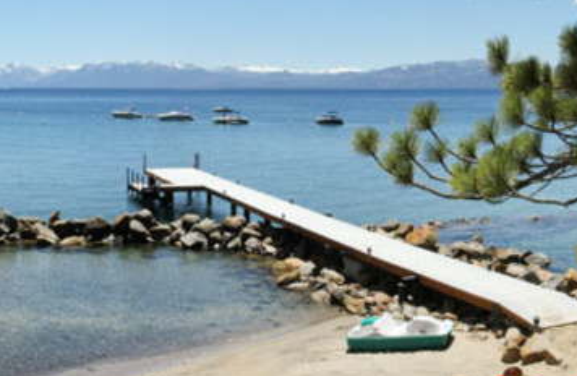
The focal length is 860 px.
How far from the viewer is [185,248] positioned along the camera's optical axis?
30.5 meters

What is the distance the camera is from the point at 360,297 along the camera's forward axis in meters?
22.2

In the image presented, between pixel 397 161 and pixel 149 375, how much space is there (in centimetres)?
1035

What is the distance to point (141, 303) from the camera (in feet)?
74.2

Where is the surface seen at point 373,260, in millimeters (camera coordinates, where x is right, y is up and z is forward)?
(2345, -1977, 23756)

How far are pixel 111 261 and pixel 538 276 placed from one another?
13.8 meters

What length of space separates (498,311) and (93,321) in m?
9.51

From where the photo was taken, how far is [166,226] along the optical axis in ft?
105

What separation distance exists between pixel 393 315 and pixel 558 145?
1223 centimetres

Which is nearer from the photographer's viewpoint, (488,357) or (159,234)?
(488,357)

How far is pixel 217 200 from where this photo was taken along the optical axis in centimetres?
4479

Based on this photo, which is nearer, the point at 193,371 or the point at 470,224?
the point at 193,371

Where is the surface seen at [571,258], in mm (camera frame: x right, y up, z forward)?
(9115, -2257, 27800)

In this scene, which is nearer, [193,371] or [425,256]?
[193,371]

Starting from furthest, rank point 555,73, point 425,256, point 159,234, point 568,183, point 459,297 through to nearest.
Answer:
1. point 568,183
2. point 159,234
3. point 425,256
4. point 459,297
5. point 555,73

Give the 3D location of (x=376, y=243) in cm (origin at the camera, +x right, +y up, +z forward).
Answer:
(262, -164, 2551)

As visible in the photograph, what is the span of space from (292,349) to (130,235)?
1501 centimetres

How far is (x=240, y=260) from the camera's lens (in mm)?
28856

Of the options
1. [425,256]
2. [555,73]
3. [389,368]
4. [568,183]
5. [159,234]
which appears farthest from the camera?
[568,183]

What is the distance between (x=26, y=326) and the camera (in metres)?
20.1

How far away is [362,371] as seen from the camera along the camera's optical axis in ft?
50.5

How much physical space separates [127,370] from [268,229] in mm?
14991

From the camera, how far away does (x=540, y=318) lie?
16632 millimetres
